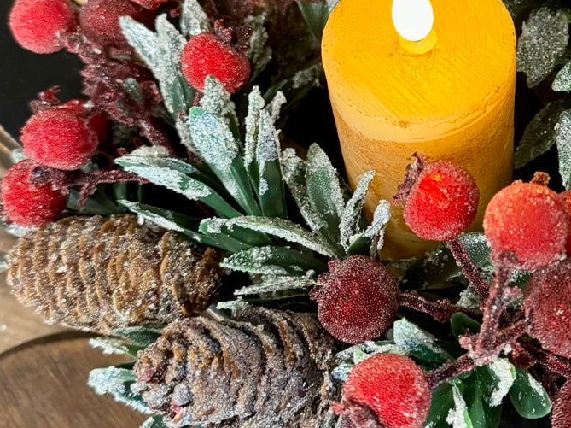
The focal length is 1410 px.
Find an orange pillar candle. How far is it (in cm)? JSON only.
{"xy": [421, 81], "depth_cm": 42.3}
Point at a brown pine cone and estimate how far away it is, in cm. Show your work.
Location: (246, 378)
Edge pixels: (139, 357), (338, 396)
Size in the image = sqrt((338 - 139)^2 + (396 - 357)^2) = 203 px
Physical size ≈ 6.1 cm
Depth = focal length * physical size / size in the image = 1410 * 6.1 / 203 = 42.4 cm
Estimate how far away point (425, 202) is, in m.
0.387
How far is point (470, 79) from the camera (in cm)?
42.4
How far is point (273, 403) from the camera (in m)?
0.429
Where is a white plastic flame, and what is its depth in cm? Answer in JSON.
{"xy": [411, 9], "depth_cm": 41.1}
